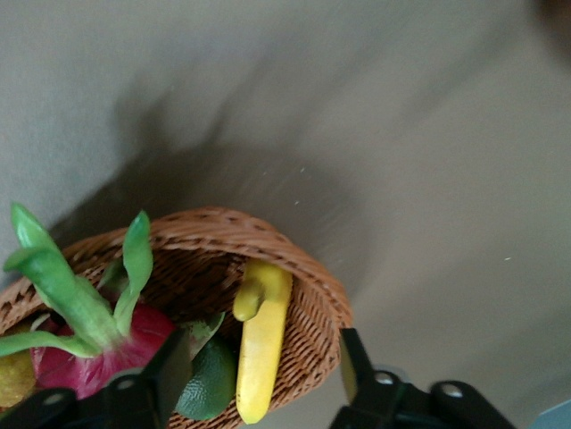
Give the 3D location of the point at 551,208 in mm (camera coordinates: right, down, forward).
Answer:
(245, -7, 317)

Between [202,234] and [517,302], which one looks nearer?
[202,234]

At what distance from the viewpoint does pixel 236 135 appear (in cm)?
23.5

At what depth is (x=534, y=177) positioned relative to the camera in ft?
0.962

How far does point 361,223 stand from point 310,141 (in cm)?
9.1

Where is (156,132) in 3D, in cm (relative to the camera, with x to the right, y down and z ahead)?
(-8.6, -5.5, 22.6)

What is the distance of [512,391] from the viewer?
1.738 ft

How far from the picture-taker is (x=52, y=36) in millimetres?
188

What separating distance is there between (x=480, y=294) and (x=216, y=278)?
287mm

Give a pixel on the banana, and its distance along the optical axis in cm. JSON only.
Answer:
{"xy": [261, 349], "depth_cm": 27.5}

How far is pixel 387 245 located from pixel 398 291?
0.225 feet

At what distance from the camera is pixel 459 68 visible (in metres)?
0.230

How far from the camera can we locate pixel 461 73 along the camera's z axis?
0.763 feet

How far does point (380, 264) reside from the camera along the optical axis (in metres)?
0.327

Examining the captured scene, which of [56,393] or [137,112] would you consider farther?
[137,112]

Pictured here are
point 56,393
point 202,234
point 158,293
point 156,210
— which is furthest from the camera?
point 158,293

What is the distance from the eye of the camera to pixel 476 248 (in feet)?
1.094

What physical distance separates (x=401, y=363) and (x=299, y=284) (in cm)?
23.4
